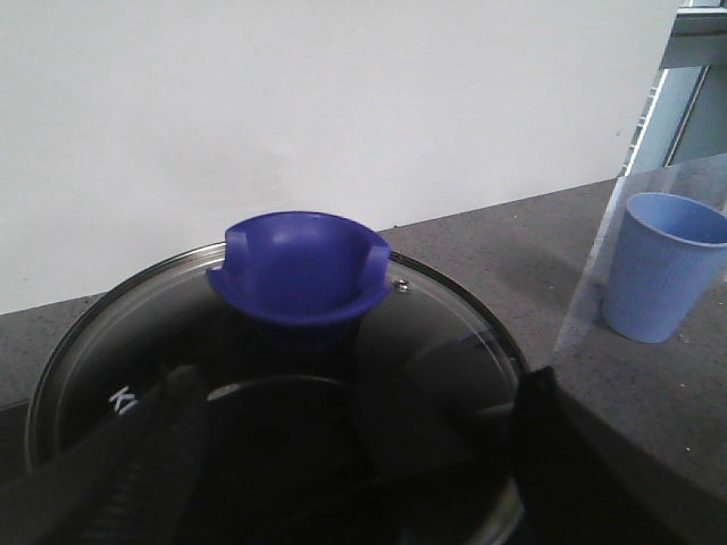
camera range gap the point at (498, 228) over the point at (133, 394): 0.402 m
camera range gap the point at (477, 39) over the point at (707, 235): 0.064 m
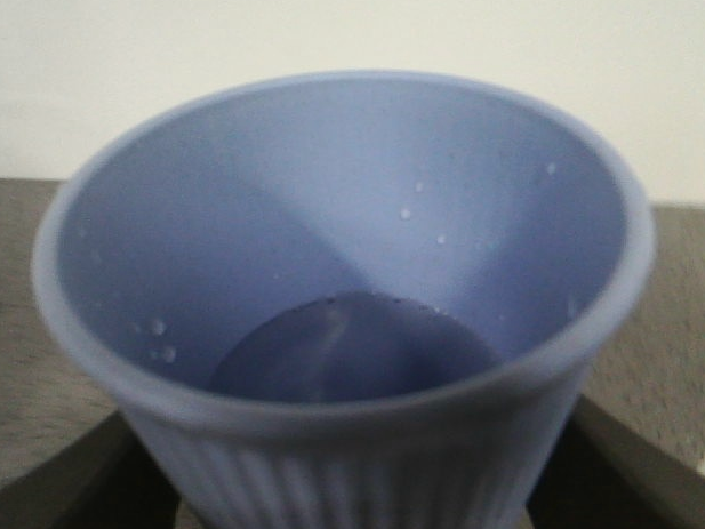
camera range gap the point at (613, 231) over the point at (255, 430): 0.021 m
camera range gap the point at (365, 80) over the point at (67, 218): 0.028 m
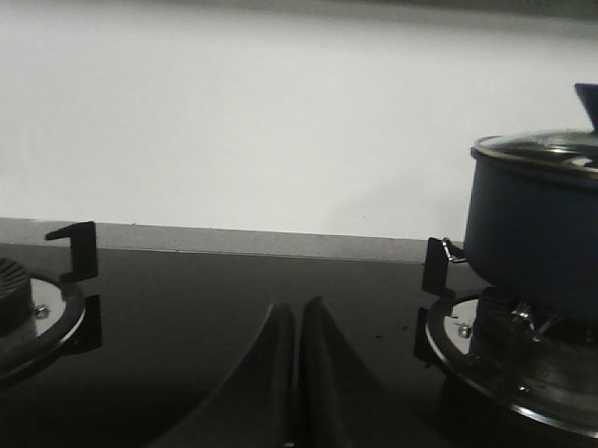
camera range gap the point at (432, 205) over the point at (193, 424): 0.518 m
